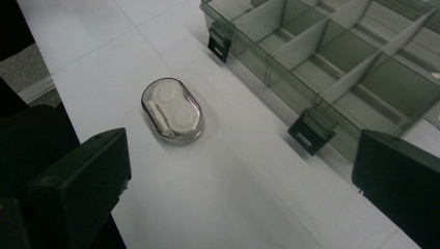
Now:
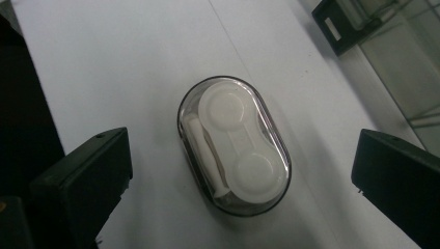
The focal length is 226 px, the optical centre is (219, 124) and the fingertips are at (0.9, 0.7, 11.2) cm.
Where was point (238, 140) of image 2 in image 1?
[173, 105]
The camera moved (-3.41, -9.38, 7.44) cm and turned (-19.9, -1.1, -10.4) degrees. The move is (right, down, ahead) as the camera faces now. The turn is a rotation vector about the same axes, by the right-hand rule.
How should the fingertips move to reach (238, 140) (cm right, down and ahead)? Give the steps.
In image 1: (173, 105)
Lens distortion: small
Corrected for the turn = (173, 105) rotated by (19.9, 1.1, 10.4) degrees = (185, 12)
Shift in y = 12 - 140 = -128 px
Pixels from centre = 12 - 124 = -112 px
Depth = (focal length * move down - pixels from centre * move ahead) / shift = (226 * (-9.38) - (-112) * 7.44) / (-128) = (-2119.88 - (-833.28)) / (-128) = -1286.6 / (-128) = 10.1 cm
Right of the camera = (x - centre x) * depth / focal length = (238 - 219) * 10.1 / 226 = 0.8 cm
Down from the camera = (y - centre y) * depth / focal length = (140 - 124) * 10.1 / 226 = 0.7 cm
From the fingertips = (right, down, depth) - fingertips = (0.8, 0.7, 10.1) - (0.9, 0.7, 11.2) = (-0.1, 0.0, -1.1) cm
Would closing now pinch that exact spot? yes
